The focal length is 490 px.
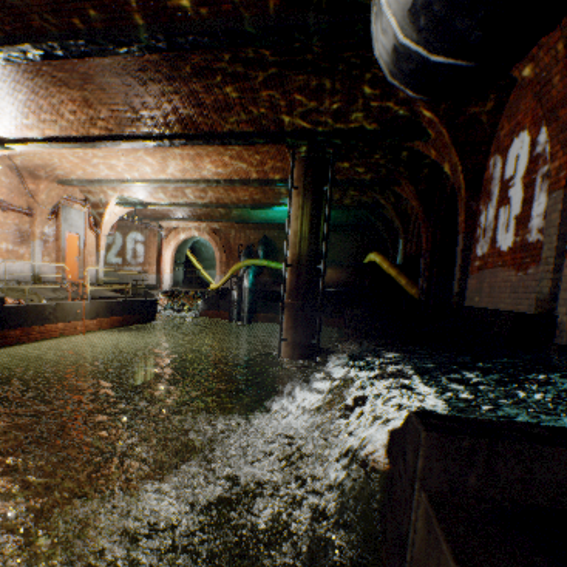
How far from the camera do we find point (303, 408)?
14627 mm

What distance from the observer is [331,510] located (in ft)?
37.9

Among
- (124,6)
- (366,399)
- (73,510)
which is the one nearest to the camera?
(366,399)

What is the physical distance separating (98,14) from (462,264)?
28.3 ft

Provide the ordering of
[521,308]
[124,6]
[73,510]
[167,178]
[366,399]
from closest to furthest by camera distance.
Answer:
1. [366,399]
2. [124,6]
3. [521,308]
4. [73,510]
5. [167,178]

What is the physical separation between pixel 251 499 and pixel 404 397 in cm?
936

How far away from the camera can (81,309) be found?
1761 centimetres

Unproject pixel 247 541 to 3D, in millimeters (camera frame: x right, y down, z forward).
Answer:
(-818, 6088, 10860)

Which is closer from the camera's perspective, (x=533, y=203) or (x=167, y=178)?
(x=533, y=203)

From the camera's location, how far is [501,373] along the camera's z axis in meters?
6.22

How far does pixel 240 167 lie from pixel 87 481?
1093cm

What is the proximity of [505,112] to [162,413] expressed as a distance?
17041 millimetres

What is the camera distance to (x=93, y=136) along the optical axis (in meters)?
12.7

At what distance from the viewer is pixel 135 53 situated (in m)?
7.89

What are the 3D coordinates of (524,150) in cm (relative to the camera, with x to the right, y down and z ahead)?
(381, -204, 921)

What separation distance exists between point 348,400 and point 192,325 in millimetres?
22104

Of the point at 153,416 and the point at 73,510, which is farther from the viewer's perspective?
the point at 153,416

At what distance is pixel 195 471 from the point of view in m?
15.6

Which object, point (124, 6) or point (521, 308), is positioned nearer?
point (124, 6)

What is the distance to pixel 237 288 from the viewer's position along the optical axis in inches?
1152

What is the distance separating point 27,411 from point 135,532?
584 cm

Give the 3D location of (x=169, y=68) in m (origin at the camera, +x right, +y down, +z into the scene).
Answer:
(-2.17, -3.85, 9.59)

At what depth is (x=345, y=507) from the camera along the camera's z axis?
9368 mm
